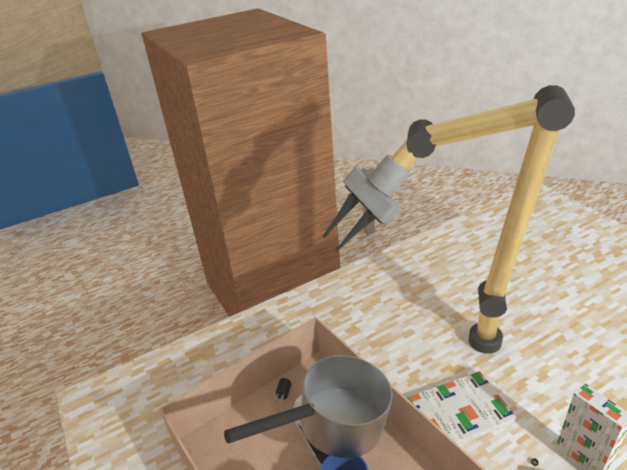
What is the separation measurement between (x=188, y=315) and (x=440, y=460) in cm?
157.5

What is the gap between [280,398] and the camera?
1.174m

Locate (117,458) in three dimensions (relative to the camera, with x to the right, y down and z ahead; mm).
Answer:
(-418, 477, 1103)

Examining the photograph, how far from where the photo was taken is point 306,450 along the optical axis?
1.081m

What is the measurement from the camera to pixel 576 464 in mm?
1004

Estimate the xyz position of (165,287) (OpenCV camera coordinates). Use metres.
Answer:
(-0.720, 0.258, 2.524)

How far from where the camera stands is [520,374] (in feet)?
3.921

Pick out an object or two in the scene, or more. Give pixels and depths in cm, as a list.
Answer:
- book (465, 407): 111.5 cm
- pot (339, 401): 106.3 cm
- plug (283, 389): 116.9 cm

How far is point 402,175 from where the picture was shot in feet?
3.609

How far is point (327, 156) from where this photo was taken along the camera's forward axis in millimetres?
1885

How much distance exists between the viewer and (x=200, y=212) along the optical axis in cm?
205.5

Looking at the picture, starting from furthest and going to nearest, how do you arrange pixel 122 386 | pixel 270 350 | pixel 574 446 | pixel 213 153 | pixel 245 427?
pixel 213 153, pixel 122 386, pixel 270 350, pixel 574 446, pixel 245 427

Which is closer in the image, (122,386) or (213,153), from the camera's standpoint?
(122,386)

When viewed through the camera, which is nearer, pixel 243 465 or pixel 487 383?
pixel 243 465

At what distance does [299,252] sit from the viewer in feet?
6.700

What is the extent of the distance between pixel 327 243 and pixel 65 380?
3.935 feet

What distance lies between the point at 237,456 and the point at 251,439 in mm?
46

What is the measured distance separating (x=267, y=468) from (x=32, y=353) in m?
1.630
